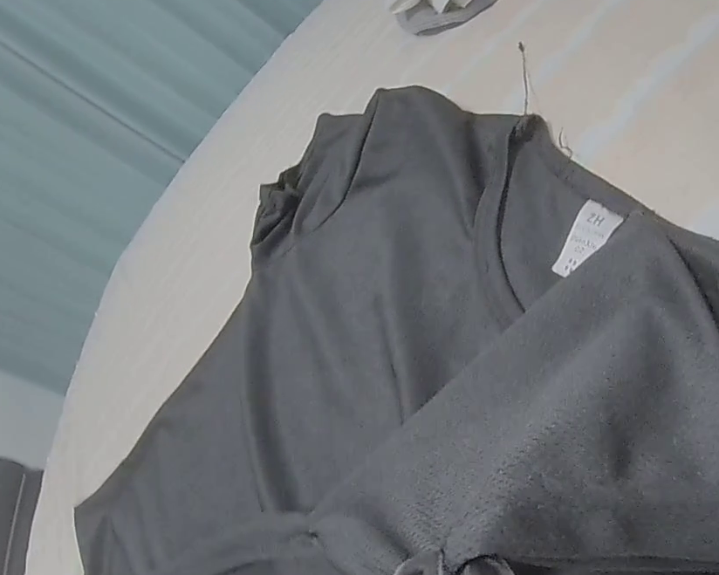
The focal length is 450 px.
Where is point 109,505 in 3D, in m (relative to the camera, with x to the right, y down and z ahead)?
(-0.276, 0.226, 0.433)

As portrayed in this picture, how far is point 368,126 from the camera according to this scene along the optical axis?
0.317m

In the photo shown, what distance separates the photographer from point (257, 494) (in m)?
0.244

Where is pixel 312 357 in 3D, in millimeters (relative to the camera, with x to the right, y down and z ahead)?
(-28, 41, 267)

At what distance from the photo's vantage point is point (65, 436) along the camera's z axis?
0.896 metres

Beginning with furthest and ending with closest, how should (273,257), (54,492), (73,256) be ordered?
(73,256) → (54,492) → (273,257)

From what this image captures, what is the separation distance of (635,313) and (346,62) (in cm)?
53.0

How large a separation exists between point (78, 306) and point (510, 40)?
7.420ft

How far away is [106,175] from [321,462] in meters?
1.798

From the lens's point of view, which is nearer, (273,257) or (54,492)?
(273,257)

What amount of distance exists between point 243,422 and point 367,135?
212mm

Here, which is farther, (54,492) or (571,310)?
(54,492)

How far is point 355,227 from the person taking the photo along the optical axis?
0.992ft

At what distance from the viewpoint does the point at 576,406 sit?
10.8 centimetres

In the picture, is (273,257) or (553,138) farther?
(273,257)

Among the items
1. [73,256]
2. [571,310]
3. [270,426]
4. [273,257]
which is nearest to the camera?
[571,310]

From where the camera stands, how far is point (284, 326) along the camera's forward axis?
0.308 meters

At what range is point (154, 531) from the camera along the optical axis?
334mm

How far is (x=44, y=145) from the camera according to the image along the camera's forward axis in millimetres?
1513

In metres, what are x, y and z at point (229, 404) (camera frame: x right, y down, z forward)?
(-0.096, 0.083, 0.322)

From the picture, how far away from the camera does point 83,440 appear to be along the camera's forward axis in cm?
70.5

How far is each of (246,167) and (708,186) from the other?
0.597 metres

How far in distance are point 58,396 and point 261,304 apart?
104.45 inches
